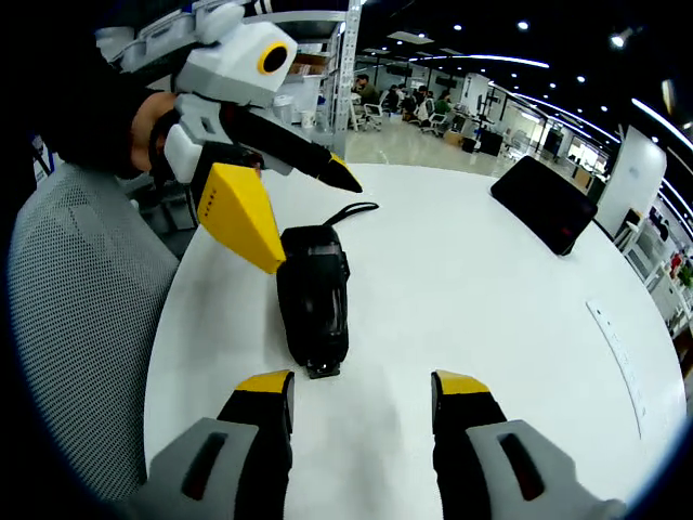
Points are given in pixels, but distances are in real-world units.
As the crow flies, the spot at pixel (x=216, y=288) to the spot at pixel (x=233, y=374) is 10.0 cm.
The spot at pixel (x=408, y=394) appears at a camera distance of 15.6 cm.
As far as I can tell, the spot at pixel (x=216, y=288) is 21.2 cm from the camera.
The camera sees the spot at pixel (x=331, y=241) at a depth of 14.7 cm.
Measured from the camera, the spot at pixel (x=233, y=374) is 15.3 cm away.
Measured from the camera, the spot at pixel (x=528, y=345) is 18.6 cm away.
